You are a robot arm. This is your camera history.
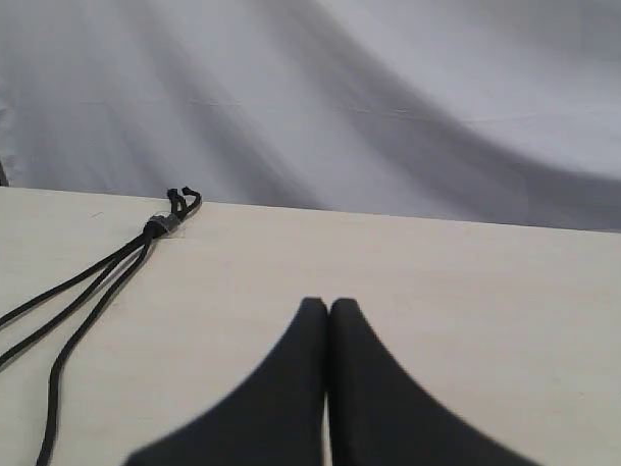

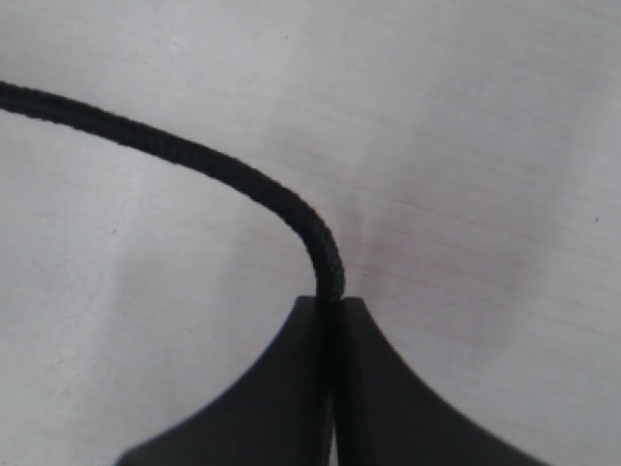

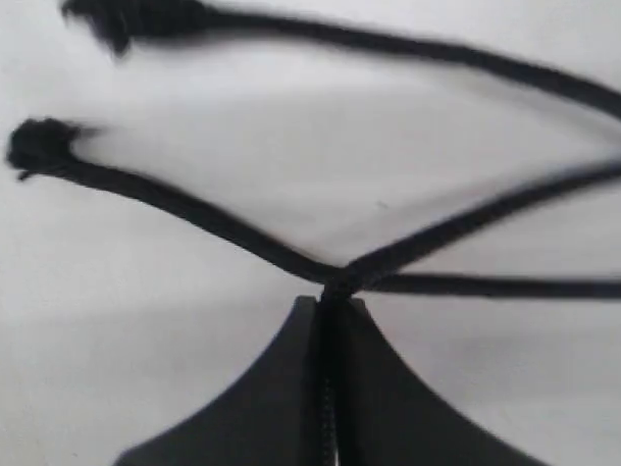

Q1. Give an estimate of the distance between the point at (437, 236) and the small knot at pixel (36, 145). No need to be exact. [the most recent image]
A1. 5 in.

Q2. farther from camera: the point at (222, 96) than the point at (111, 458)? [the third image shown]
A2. No.

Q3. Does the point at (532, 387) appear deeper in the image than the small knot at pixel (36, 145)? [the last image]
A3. Yes.

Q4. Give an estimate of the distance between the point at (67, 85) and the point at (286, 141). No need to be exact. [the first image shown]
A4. 17 in.

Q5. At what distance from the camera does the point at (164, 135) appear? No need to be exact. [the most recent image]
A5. 6 in.

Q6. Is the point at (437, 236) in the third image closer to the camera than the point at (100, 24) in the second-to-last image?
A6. No.

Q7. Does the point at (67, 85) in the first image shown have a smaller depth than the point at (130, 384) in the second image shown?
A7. No.

